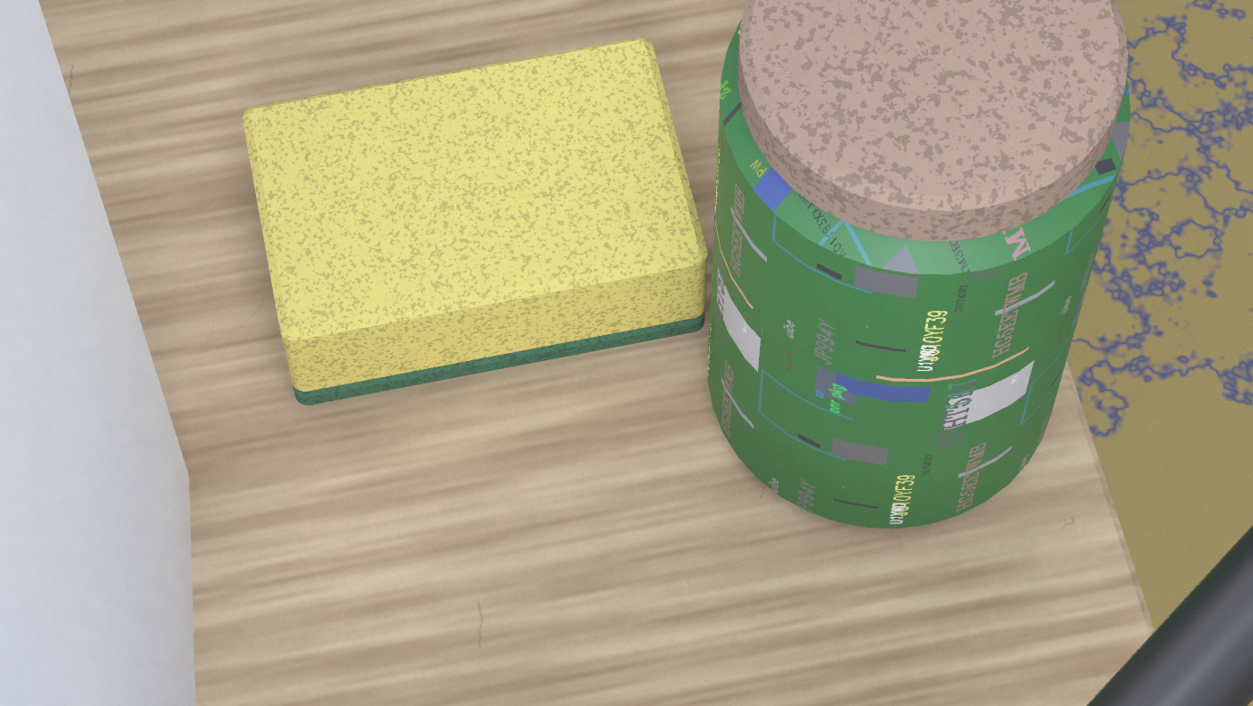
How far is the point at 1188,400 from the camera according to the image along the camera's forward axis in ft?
4.935

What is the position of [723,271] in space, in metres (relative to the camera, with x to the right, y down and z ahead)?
(0.021, -0.017, 0.597)

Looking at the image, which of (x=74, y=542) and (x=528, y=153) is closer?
(x=74, y=542)

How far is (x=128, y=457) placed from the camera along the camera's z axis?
55.4cm

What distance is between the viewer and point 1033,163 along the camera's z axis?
20.84 inches

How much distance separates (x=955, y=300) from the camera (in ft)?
1.806

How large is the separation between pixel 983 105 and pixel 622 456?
0.157 meters

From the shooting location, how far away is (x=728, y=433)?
0.649 metres

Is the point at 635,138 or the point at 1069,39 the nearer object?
the point at 1069,39

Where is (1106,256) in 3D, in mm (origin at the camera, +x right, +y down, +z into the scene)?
(263, -53, 1547)

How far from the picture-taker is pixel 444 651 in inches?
24.98

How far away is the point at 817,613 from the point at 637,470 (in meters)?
0.054

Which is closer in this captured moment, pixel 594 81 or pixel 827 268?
pixel 827 268

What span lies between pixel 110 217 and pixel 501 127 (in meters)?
0.103

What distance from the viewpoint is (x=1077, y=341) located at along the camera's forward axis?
1522 mm

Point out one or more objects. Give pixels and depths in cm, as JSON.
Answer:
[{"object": "sponge", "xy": [476, 220], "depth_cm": 64.8}]

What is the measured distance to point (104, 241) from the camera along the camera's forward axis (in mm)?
547

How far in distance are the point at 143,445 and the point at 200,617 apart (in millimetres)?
72
